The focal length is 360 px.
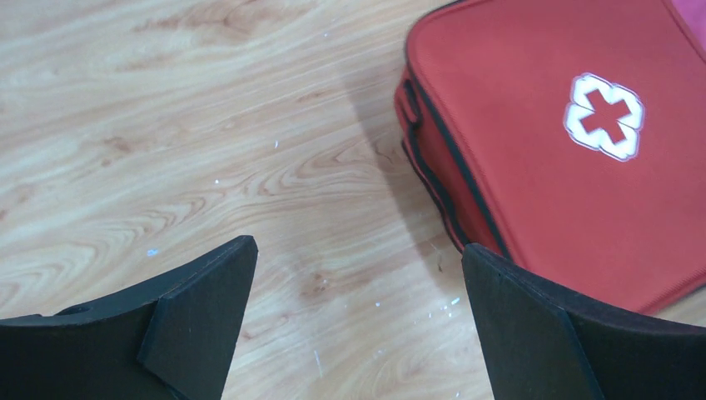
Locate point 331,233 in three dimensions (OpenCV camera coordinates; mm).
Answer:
(-25, 27, 327)

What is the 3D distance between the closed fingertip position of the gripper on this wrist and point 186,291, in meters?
0.072

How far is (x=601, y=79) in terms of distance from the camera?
0.262m

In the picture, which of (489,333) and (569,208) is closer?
(489,333)

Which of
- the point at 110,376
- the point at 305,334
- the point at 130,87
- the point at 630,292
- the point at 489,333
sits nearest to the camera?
the point at 110,376

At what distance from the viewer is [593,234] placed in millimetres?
239

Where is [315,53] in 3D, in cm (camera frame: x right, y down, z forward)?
(-4.4, -15.0, 35.9)

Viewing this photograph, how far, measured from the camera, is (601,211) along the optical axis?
0.242 meters

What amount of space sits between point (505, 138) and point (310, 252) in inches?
7.35

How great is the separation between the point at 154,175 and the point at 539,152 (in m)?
0.322

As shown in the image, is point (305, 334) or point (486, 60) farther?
point (305, 334)

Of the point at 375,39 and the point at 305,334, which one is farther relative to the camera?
the point at 375,39

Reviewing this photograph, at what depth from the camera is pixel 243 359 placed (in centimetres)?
30.4

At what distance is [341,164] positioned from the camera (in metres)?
0.340

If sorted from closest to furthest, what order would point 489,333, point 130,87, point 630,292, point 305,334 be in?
1. point 489,333
2. point 630,292
3. point 305,334
4. point 130,87

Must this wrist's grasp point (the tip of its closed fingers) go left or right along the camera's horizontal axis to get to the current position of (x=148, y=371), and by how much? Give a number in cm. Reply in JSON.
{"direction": "left", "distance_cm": 4.5}

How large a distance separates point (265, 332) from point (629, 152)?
12.39 inches

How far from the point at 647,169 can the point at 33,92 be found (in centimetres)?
52.2

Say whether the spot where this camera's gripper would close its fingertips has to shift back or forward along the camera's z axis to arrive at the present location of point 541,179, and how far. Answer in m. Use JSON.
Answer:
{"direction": "forward", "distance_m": 0.091}

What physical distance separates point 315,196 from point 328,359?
0.471 feet

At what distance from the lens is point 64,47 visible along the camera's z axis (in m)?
0.344

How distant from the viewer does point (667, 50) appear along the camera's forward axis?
0.273 meters

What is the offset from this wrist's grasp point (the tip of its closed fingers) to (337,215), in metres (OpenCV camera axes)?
(-0.019, -0.008, 0.182)

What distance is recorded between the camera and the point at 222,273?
0.380 ft

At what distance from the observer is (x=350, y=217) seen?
33.1 centimetres

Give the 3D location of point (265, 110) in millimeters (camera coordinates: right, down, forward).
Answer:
(-91, -90, 345)

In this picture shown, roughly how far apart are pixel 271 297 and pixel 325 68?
224 mm
